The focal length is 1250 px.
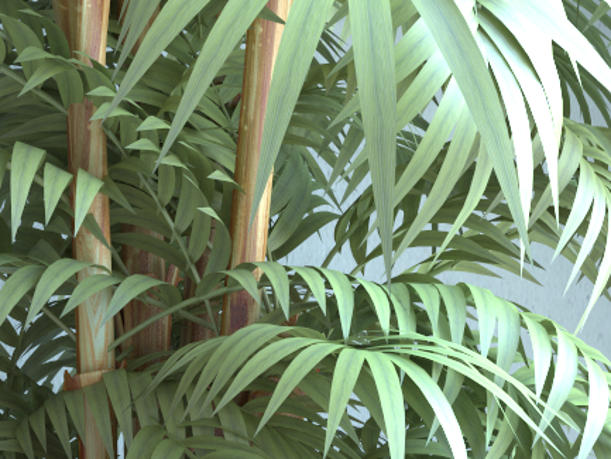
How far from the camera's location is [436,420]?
2.11ft

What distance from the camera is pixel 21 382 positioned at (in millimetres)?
854

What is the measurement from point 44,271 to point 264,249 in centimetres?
13

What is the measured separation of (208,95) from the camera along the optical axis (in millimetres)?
825

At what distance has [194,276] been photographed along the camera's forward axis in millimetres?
762

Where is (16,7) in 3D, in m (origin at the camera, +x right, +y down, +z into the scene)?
(-0.16, -0.12, 0.69)

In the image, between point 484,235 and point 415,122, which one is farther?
point 415,122

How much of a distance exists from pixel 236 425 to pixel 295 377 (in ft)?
0.56

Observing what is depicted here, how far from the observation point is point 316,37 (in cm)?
31

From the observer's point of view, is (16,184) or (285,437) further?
(285,437)

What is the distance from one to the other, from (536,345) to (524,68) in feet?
0.65

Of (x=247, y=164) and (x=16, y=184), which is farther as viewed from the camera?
(x=247, y=164)

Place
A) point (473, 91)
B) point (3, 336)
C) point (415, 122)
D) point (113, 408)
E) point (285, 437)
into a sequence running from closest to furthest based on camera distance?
point (473, 91) → point (285, 437) → point (113, 408) → point (3, 336) → point (415, 122)

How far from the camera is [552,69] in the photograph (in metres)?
0.50

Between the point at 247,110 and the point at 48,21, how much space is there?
131 millimetres

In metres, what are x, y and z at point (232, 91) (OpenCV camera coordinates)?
(-0.05, -0.09, 0.85)

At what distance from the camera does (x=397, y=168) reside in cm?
81

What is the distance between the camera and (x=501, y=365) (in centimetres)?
64

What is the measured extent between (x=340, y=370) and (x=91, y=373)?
0.83 ft

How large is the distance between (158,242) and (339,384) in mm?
287

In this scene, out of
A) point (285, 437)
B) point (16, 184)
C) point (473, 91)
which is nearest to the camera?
point (473, 91)

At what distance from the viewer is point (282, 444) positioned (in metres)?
0.70

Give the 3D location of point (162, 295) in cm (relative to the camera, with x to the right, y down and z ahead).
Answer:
(-9, 4, 78)
